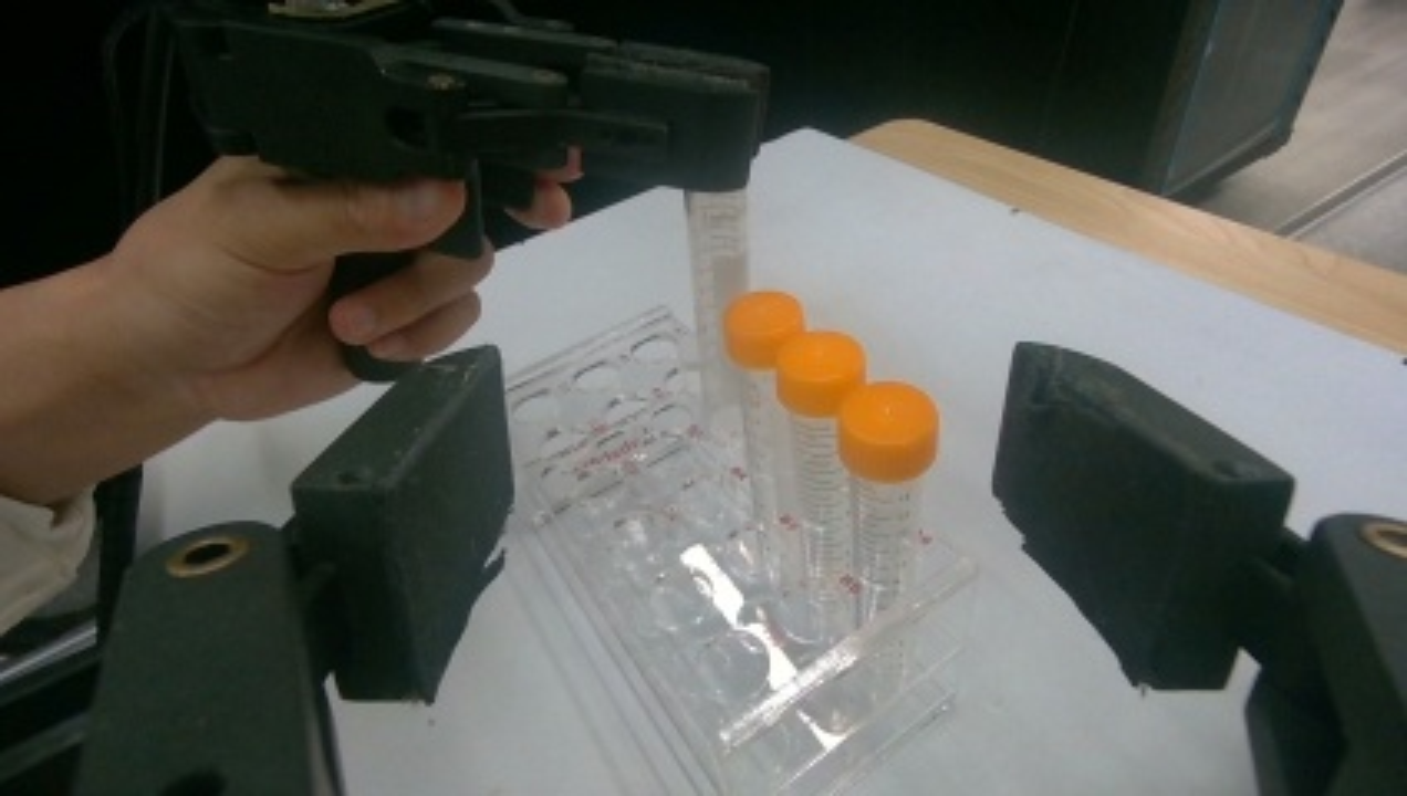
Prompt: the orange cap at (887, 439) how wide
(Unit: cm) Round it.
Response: roughly 2 centimeters

